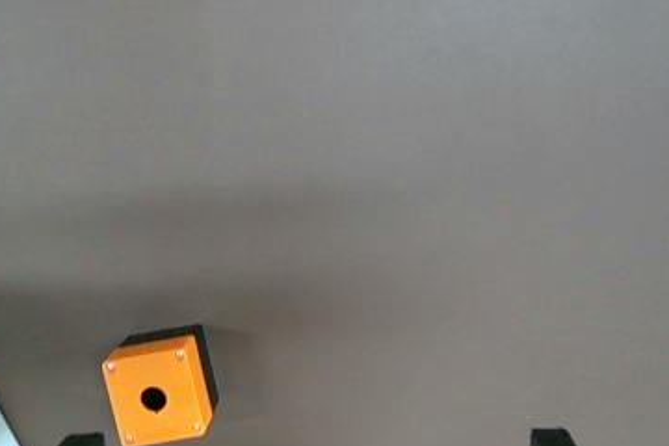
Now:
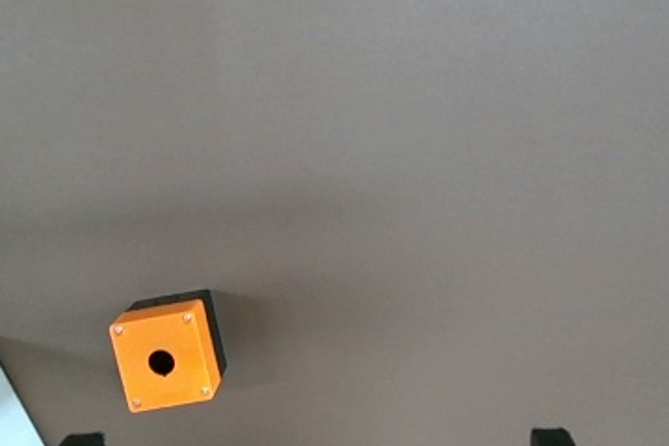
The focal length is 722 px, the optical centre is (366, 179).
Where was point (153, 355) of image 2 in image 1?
[145, 392]
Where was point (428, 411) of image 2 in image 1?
[418, 442]
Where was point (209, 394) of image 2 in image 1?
[201, 430]
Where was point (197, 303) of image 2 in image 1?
[190, 339]
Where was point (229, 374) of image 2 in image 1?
[221, 407]
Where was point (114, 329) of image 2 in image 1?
[106, 366]
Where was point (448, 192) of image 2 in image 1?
[436, 227]
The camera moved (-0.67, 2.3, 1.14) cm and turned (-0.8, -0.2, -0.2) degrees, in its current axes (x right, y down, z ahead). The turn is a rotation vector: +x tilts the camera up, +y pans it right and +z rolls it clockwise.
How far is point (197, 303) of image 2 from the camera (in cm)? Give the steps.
Same point in image 1: (190, 339)
Lens distortion: small
With the camera's turn undone = (190, 339) rotated by (0.8, 0.2, 0.2) degrees = (193, 328)
Shift in y = 328 − 303 = 25 px
Pixels from centre = 328 − 179 = 149 px
Depth = (focal length × move down − pixels from centre × move ahead) ÷ shift = (722 × 2.3 − 149 × 1.14) ÷ 25 = (1660.6 − 169.86) ÷ 25 = 1490.74 ÷ 25 = 59.6 cm
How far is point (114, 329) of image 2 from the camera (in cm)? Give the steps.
Same point in image 1: (106, 366)
Lens distortion: small
With the camera's turn undone = (106, 366) rotated by (0.8, 0.2, 0.2) degrees = (109, 354)
Shift in y = 354 − 329 = 25 px
Pixels from centre = 354 − 179 = 175 px
Depth = (focal length × move down − pixels from centre × move ahead) ÷ shift = (722 × 2.3 − 175 × 1.14) ÷ 25 = (1660.6 − 199.5) ÷ 25 = 1461.1 ÷ 25 = 58.4 cm
